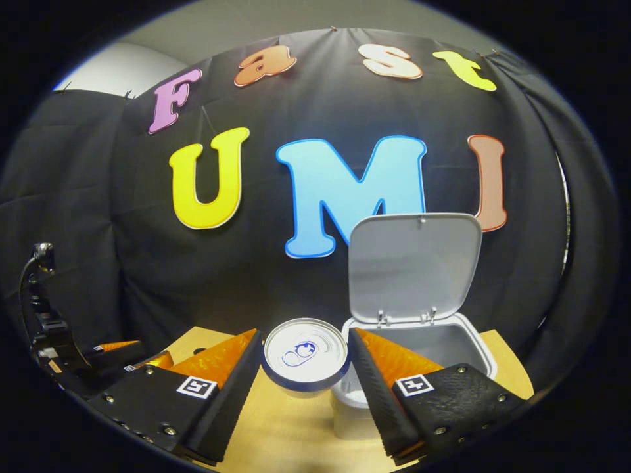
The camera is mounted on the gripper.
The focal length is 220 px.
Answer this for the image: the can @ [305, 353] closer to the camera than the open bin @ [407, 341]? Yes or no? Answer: Yes.
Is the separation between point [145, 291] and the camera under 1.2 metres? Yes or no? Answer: Yes.
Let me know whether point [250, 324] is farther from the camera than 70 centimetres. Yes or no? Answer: No.
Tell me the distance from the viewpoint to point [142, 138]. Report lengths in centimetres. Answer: 46.1 centimetres.
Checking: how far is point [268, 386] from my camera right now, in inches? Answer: 15.9 inches.
